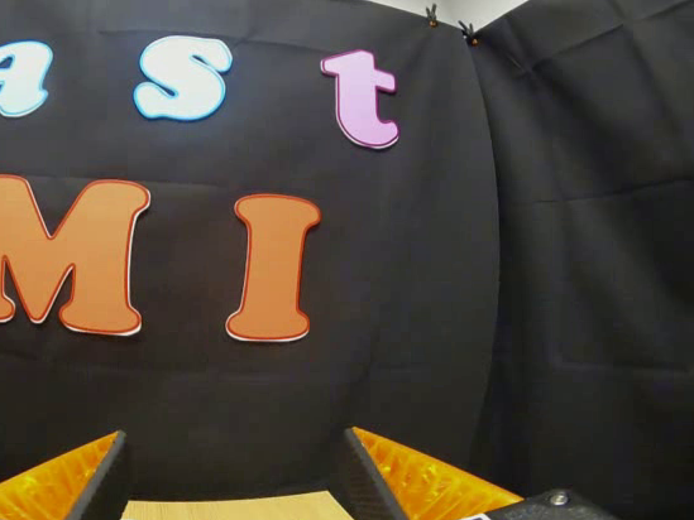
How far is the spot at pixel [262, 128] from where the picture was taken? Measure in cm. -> 75 cm.
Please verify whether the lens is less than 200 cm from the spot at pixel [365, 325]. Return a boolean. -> True
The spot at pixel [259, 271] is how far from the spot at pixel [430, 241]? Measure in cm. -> 37 cm.
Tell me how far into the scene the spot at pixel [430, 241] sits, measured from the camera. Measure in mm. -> 868 mm.
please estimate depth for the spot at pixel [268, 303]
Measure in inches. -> 28 in.
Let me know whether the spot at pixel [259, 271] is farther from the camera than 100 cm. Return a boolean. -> False
